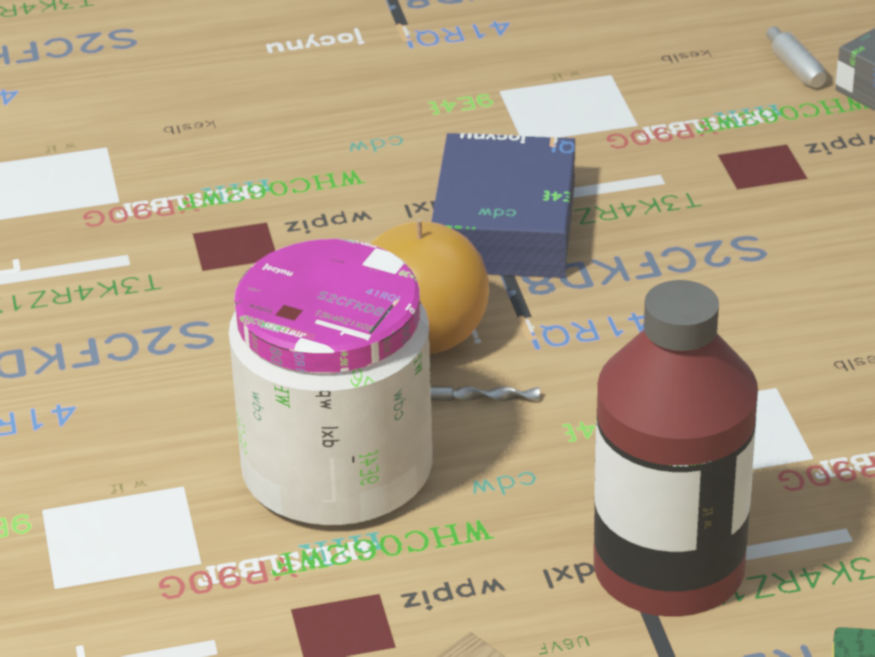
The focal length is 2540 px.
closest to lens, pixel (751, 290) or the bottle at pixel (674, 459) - The bottle at pixel (674, 459)
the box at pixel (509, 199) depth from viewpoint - 1.280 meters
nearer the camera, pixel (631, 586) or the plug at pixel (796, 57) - Pixel (631, 586)
